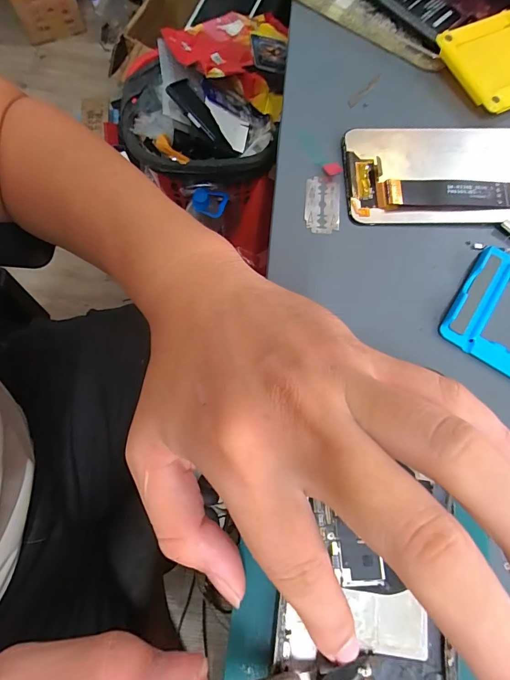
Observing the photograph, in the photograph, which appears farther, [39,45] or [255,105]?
[39,45]

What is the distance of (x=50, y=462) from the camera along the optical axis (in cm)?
37.2

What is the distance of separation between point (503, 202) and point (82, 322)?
0.45 metres

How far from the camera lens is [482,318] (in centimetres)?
19.7

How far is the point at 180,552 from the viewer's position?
0.13 meters

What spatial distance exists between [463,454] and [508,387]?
0.422 ft

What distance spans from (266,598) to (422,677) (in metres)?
0.07

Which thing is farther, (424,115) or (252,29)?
(252,29)

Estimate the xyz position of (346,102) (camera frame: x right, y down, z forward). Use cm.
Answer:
(6.4, -16.5, 24.4)

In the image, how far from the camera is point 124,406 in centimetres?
41.6

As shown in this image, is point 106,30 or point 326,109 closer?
point 326,109

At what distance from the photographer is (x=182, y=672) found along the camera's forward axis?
0.385 ft

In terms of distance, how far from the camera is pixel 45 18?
1.22 m

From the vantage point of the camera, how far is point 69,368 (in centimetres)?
41.0

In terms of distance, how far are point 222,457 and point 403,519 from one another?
5.3 cm

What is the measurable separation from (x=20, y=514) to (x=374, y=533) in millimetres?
343

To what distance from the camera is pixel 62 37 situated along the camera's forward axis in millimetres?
1295

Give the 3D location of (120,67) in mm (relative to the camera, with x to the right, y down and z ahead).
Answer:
(-407, -825, 1066)

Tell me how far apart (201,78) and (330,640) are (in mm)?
836

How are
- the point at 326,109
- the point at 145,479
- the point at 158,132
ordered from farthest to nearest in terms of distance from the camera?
1. the point at 158,132
2. the point at 326,109
3. the point at 145,479

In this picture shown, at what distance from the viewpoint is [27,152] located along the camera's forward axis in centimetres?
23.5

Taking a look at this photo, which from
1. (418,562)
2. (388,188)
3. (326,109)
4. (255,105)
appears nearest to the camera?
(418,562)

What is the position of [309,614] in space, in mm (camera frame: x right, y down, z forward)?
(19, 93, 120)
